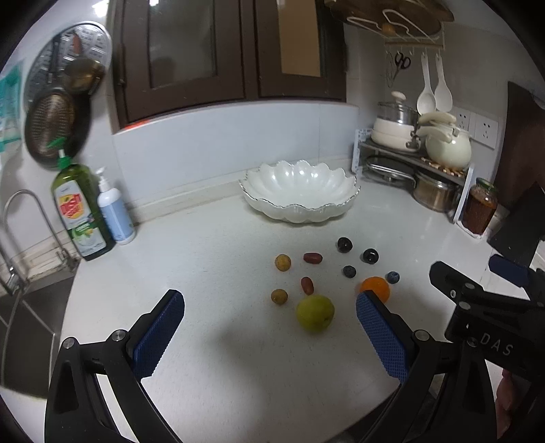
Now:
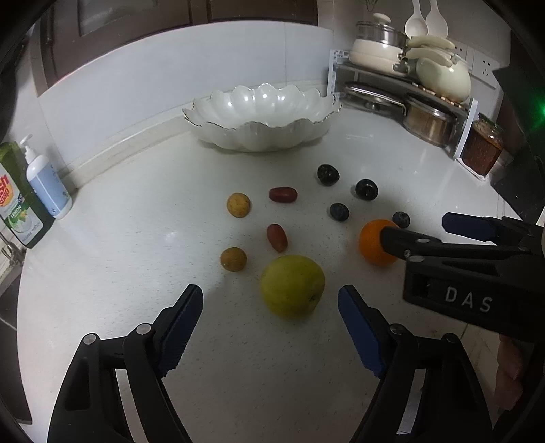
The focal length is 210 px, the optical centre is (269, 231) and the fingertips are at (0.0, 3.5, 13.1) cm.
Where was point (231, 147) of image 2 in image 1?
[277, 217]
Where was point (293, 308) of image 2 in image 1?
[314, 322]
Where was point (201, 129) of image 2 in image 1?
[256, 202]
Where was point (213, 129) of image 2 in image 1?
[266, 204]
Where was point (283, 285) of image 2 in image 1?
[309, 309]
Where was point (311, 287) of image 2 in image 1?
[326, 311]
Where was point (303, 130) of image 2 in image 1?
[330, 211]
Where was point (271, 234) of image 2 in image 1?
[304, 283]
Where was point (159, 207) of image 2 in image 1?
[220, 255]
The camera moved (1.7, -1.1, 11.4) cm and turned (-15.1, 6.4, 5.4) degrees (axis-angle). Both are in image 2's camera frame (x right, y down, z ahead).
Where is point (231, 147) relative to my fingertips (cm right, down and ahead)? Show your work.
Same point in image 1: (277, 217)
Lens distortion: too large to triangulate
Estimated depth ≈ 29.2 cm
Right of the camera ≈ -5.7 cm
Down from the camera ≈ -12.6 cm
Offset = (right, down, depth) - fingertips = (-5.7, -12.6, 29.2) - (0.0, 3.5, 13.1) = (-5.7, -16.1, 16.1) cm
If I closed now, would that point be between the fingertips? no
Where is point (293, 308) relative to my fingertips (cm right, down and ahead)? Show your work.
Same point in image 1: (314, 322)
Lens distortion: too large to triangulate
Estimated depth ≈ 13.2 cm
Right of the camera ≈ 1.5 cm
Down from the camera ≈ 5.1 cm
Offset = (right, down, depth) - fingertips = (1.5, 5.1, 13.2) - (0.0, 3.5, 13.1) = (1.5, 1.6, 0.1) cm
If I closed now, would that point be between the fingertips? maybe
